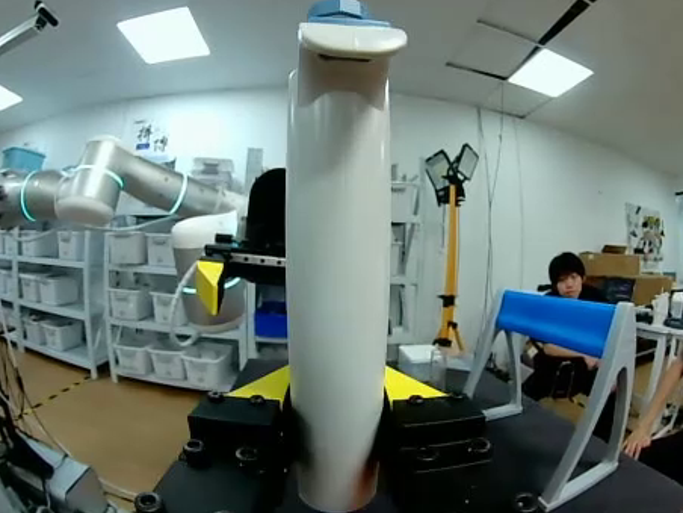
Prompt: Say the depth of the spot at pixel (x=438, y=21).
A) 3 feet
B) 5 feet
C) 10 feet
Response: B)

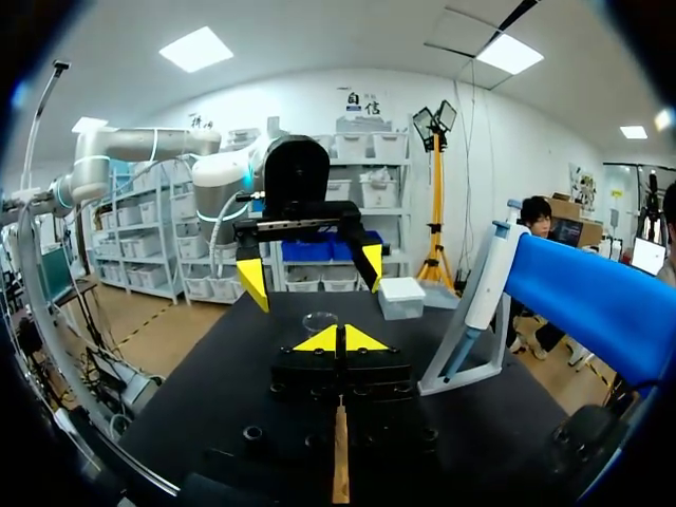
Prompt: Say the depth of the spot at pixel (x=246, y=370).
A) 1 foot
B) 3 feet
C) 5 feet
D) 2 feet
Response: A)

